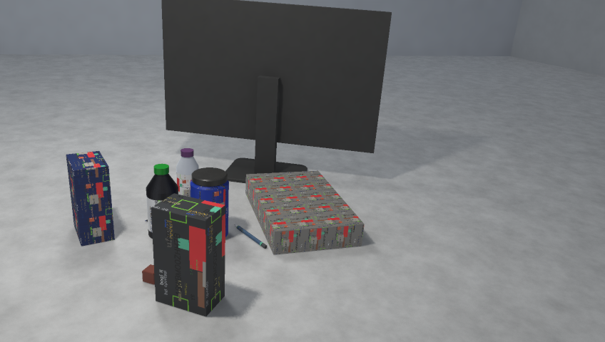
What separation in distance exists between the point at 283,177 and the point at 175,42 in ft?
1.516

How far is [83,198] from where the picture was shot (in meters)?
0.941

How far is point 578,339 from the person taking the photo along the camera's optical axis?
809 millimetres

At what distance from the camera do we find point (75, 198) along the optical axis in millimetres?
934

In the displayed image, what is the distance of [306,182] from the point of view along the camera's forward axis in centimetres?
121.5

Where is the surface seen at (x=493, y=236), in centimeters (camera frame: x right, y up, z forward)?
(44.2, -15.1, 113.4)

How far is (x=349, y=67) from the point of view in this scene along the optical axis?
125.1cm

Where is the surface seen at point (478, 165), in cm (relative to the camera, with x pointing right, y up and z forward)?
(57.1, 1.7, 158.9)

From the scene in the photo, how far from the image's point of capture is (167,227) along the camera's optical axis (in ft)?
2.510

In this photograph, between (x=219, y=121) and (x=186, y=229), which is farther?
(x=219, y=121)

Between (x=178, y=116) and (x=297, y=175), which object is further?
(x=178, y=116)

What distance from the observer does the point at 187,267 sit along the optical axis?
778 mm

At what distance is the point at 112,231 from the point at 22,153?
0.624m

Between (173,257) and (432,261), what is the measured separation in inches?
20.82

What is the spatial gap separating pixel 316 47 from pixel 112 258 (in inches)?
27.50

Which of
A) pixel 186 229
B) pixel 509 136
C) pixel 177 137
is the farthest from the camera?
pixel 509 136

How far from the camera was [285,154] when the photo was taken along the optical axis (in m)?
1.559
